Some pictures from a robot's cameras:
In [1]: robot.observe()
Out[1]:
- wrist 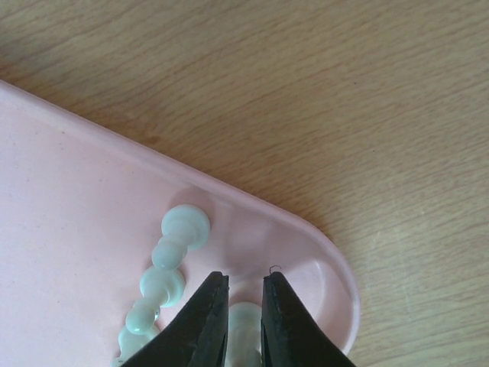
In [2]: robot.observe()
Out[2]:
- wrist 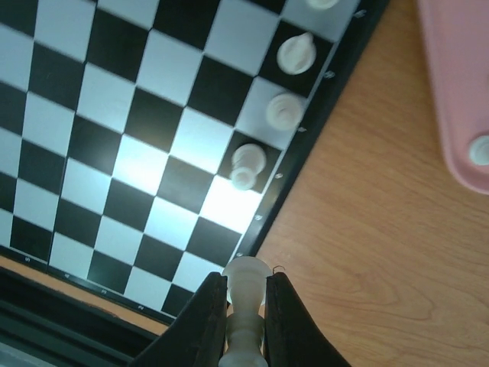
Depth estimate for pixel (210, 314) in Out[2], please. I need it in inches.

approximately 2.6 inches

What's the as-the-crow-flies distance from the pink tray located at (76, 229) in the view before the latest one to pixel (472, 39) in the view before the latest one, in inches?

approximately 5.4 inches

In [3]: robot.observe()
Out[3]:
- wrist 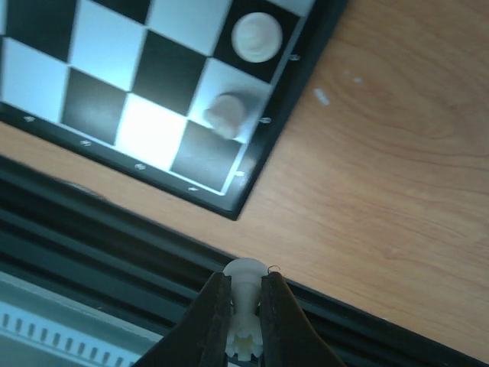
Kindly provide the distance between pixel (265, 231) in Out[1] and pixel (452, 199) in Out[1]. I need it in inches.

approximately 2.3 inches

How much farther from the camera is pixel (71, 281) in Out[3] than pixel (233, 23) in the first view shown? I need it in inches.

5.5 inches

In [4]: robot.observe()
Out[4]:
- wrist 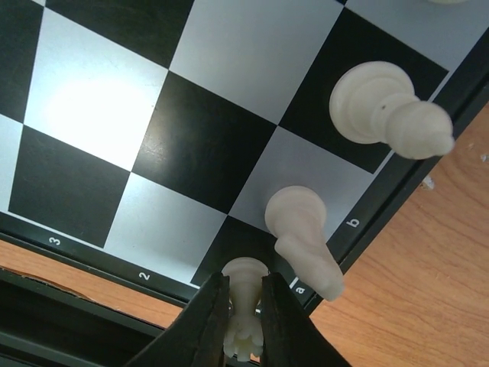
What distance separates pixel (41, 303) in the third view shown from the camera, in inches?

approximately 9.3 inches

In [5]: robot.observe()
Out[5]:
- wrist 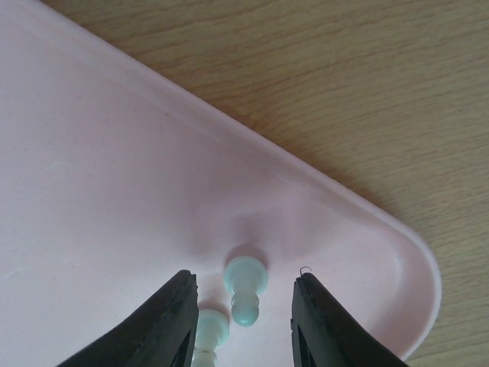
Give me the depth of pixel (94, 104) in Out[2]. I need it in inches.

approximately 7.1 inches

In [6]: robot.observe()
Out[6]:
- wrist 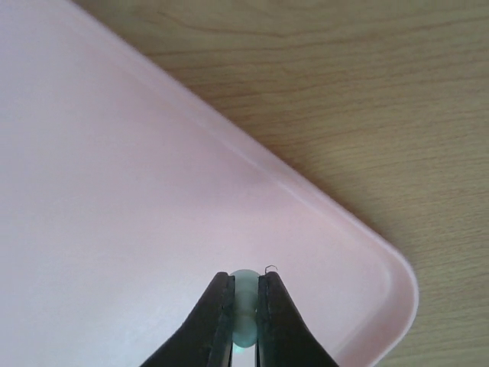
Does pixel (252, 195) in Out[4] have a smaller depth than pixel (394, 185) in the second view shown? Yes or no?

yes

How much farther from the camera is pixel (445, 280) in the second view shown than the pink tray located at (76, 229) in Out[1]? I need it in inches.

4.2 inches

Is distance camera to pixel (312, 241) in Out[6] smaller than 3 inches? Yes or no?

no

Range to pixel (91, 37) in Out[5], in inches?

approximately 3.1 inches

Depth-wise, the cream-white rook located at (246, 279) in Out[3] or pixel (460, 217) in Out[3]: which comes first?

the cream-white rook located at (246, 279) in Out[3]

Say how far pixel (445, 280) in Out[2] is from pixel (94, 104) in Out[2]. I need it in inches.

approximately 10.5 inches

